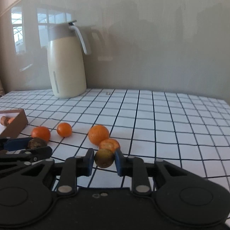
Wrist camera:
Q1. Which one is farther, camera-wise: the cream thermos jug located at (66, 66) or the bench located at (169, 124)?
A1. the cream thermos jug

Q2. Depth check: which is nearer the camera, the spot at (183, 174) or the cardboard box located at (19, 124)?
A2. The spot at (183, 174) is nearer the lens.

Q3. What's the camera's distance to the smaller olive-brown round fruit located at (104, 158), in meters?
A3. 0.126 meters from the camera.

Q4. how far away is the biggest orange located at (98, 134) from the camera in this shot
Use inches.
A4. The biggest orange located at (98, 134) sits about 9.3 inches away.

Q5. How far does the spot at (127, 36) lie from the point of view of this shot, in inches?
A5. It's about 16.4 inches away.

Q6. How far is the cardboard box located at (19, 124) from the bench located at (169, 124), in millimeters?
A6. Best guess: 383 millimeters.

